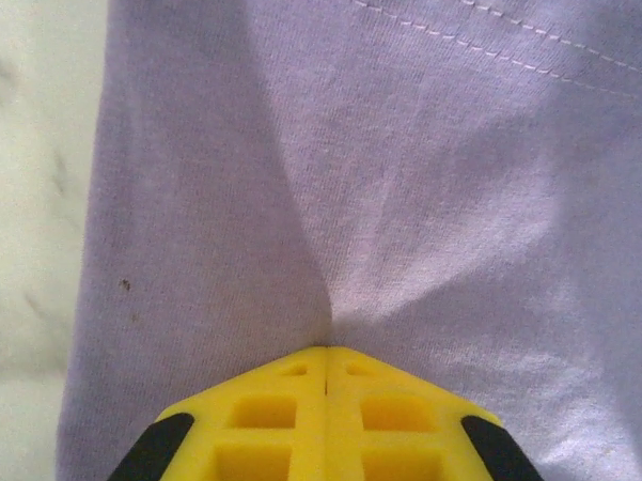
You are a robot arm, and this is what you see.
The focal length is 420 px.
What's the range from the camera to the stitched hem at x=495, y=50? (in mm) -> approximately 92 millimeters
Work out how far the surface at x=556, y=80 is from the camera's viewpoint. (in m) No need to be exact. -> approximately 0.10 meters
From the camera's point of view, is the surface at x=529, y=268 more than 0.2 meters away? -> no
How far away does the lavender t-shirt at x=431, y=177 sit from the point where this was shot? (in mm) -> approximately 92 millimeters
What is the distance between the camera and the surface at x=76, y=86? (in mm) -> approximately 76 millimeters
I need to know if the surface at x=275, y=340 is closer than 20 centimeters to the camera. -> yes
